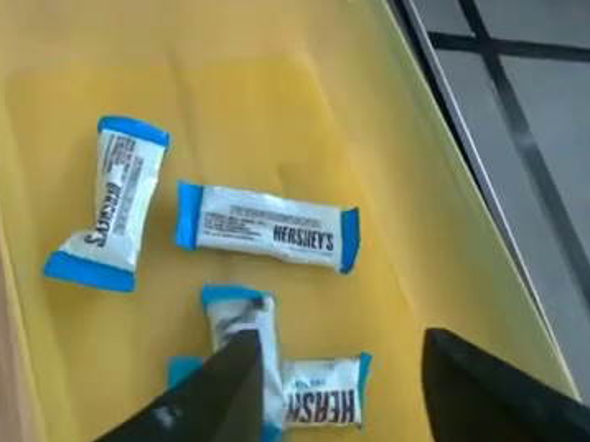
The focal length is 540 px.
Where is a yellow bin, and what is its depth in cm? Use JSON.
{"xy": [259, 61], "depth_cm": 30.6}
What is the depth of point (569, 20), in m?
1.993
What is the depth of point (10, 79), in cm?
25.3
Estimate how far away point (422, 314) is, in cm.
27.3
